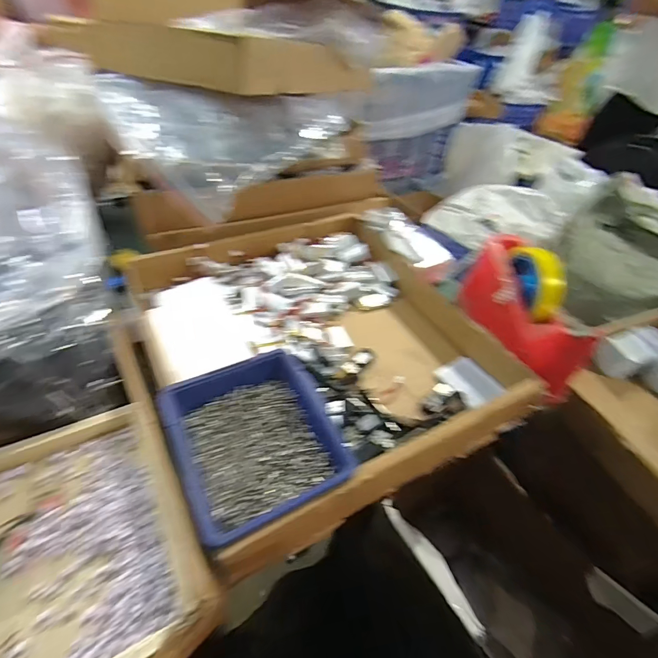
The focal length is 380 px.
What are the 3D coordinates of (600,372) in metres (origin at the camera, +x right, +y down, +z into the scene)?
(0.499, 0.081, 0.698)

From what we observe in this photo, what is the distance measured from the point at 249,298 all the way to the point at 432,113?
4.948 ft

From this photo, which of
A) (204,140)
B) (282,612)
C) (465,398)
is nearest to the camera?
(465,398)

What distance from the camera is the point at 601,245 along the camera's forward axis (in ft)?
3.682

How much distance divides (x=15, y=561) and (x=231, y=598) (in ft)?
2.457

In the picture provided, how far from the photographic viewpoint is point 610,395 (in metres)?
0.648

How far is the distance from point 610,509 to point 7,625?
0.820 m

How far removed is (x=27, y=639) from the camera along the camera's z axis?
24.9cm

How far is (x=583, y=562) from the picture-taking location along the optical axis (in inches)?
26.79

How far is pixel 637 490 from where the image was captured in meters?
0.524

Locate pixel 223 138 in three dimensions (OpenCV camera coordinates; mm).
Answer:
(-133, -240, 479)

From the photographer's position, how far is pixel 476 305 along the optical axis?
0.490 meters

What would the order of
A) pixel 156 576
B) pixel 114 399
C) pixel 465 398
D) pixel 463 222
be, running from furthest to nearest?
pixel 463 222
pixel 465 398
pixel 114 399
pixel 156 576

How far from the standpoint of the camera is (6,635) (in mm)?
250

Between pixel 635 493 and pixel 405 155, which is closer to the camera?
pixel 635 493

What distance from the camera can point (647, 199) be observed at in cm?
131.2

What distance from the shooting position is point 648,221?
4.326ft

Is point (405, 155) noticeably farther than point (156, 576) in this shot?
Yes

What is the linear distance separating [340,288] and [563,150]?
5.820 feet

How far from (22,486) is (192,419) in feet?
0.478

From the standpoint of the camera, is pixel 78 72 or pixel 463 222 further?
pixel 463 222

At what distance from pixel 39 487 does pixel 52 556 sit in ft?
0.208

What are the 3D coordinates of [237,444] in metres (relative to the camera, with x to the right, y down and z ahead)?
(-0.081, 0.102, 0.335)
